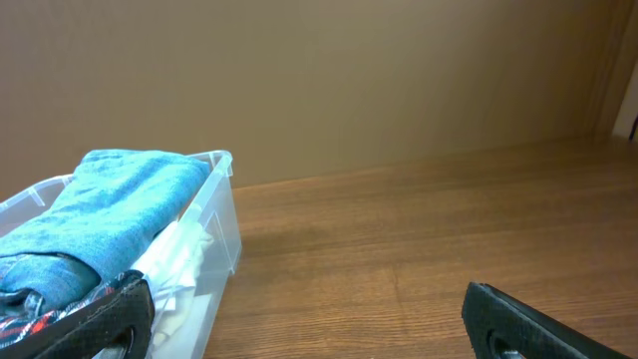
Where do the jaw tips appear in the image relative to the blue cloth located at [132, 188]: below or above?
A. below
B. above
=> A
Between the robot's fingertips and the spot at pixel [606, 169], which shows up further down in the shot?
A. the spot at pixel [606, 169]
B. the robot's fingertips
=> B
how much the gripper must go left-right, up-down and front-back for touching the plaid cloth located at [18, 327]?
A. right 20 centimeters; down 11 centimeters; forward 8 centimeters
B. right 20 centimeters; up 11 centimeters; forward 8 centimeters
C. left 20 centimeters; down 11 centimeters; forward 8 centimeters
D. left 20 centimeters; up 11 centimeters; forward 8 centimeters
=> C
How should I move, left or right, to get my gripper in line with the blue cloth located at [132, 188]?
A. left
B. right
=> A
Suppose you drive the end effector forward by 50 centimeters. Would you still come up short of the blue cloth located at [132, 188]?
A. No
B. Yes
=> A
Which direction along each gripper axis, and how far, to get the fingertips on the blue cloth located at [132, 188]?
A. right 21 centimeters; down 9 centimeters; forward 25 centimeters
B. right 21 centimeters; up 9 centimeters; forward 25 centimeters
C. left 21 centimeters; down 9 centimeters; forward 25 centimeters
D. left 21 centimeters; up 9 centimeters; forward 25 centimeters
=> C
